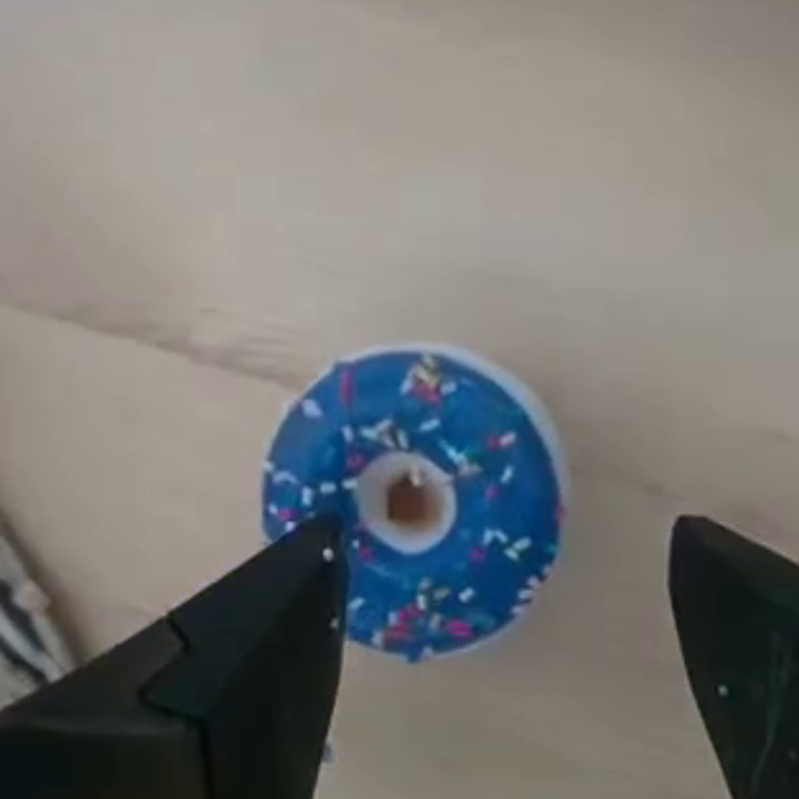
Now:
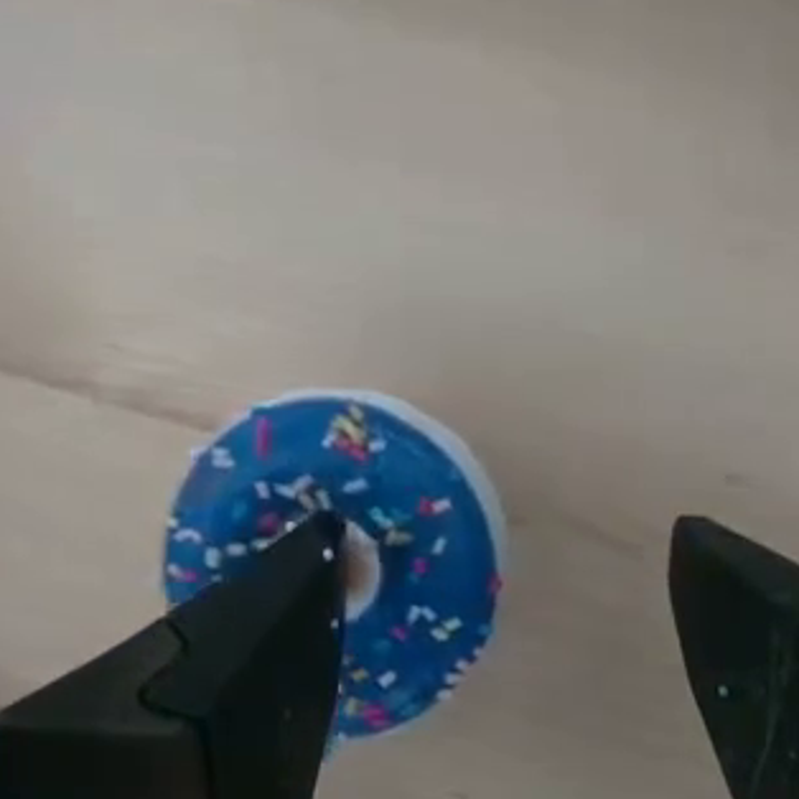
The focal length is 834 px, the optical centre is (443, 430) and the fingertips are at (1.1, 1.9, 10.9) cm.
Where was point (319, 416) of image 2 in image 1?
[397, 366]
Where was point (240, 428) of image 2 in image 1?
[326, 381]
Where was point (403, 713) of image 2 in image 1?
[483, 627]
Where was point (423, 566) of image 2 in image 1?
[493, 493]
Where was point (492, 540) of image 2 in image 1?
[555, 471]
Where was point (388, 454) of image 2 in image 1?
[458, 396]
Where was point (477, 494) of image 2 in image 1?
[539, 431]
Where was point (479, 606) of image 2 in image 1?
[545, 528]
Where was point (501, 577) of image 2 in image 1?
[564, 505]
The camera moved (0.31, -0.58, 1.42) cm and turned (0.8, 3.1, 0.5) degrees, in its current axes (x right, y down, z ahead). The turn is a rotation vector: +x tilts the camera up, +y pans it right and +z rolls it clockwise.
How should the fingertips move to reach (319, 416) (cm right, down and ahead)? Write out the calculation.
Same point in image 1: (397, 366)
Lens distortion: small
Corrected for the turn = (397, 366) rotated by (-0.8, -3.1, -0.5) degrees = (351, 378)
Disparity in y = 378 - 416 = -38 px
Pixels from centre = 378 - 430 = -52 px
Depth = (focal length * move down - pixels from centre * move ahead) / disparity = (834 * (-0.58) - (-52) * 1.42) / (-38) = (-483.72 - (-73.84)) / (-38) = -409.88 / (-38) = 10.8 cm
Right of the camera = (x - centre x) * depth / focal length = (319 - 443) * 10.8 / 834 = -1.6 cm
Down from the camera = (y - centre y) * depth / focal length = (416 - 430) * 10.8 / 834 = -0.2 cm
From the fingertips = (right, down, depth) - fingertips = (-1.6, -0.2, 10.8) - (1.1, 1.9, 10.9) = (-2.7, -2.1, -0.1) cm
If I closed now, would that point be between the fingertips? no
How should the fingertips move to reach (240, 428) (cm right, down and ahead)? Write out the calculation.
Same point in image 1: (326, 381)
Lens distortion: small
Corrected for the turn = (326, 381) rotated by (-0.8, -3.1, -0.5) degrees = (279, 394)
Disparity in x = 279 - 240 = 39 px
Pixels from centre = 279 - 443 = -164 px
Depth = (focal length * move right - pixels from centre * move ahead) / disparity = (834 * 0.31 - (-164) * 1.42) / 39 = (258.54 - (-232.88)) / 39 = 491.42 / 39 = 12.6 cm
Right of the camera = (x - centre x) * depth / focal length = (240 - 443) * 12.6 / 834 = -3.1 cm
Down from the camera = (y - centre y) * depth / focal length = (428 - 430) * 12.6 / 834 = 0.0 cm
From the fingertips = (right, down, depth) - fingertips = (-3.1, 0.0, 12.6) - (1.1, 1.9, 10.9) = (-4.2, -1.9, 1.7) cm
If I closed now, would that point be between the fingertips? no
